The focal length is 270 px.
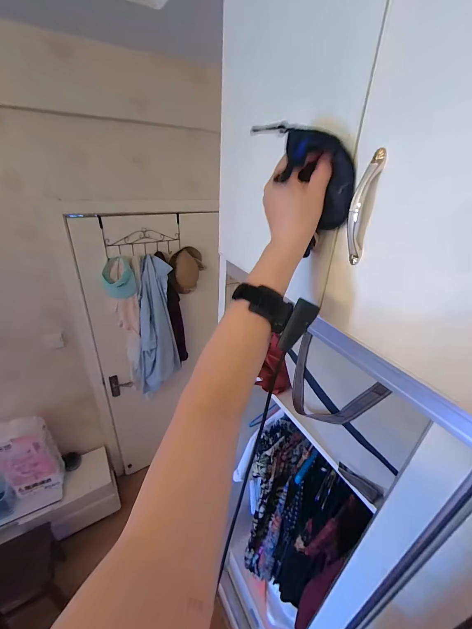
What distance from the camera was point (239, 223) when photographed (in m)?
0.697

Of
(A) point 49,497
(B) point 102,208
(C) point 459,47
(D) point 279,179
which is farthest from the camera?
(A) point 49,497

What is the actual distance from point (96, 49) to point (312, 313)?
5.054ft

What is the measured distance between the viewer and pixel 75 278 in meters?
1.387

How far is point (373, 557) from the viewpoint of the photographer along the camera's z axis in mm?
517

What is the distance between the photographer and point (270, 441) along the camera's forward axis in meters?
1.032

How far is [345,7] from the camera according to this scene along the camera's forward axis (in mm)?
546

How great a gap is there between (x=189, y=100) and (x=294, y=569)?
224.8cm

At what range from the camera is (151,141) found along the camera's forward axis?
1.412m

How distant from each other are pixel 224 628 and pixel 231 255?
1.960 metres

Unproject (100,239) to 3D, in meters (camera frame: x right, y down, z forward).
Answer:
(-0.732, -0.406, 1.477)

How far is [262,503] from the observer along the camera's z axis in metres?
1.092

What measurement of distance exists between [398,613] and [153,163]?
1765 mm

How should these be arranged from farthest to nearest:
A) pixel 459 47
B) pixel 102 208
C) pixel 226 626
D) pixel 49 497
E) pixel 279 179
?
pixel 49 497 > pixel 226 626 > pixel 102 208 > pixel 459 47 > pixel 279 179

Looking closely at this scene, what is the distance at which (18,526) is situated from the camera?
1623 millimetres

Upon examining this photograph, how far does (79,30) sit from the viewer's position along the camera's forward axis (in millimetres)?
1091

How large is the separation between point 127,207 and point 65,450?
1.614m

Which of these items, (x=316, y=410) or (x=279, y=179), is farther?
(x=316, y=410)

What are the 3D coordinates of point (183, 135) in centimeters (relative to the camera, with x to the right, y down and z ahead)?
(-29.0, -98.0, 149.9)

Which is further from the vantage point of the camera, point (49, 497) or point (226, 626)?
point (49, 497)

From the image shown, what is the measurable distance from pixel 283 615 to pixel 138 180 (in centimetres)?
207.5

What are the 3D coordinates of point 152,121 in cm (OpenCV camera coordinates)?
(-42.4, -97.9, 138.6)

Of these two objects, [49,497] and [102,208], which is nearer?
[102,208]
